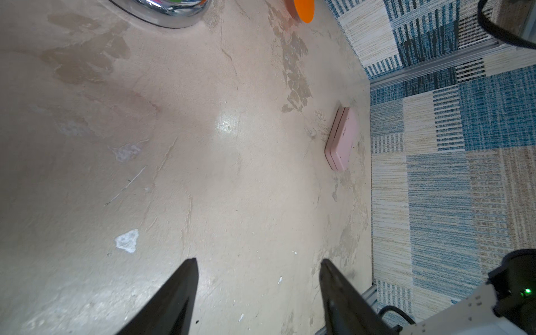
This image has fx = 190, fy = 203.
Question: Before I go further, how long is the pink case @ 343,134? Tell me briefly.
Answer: Around 0.160 m long.

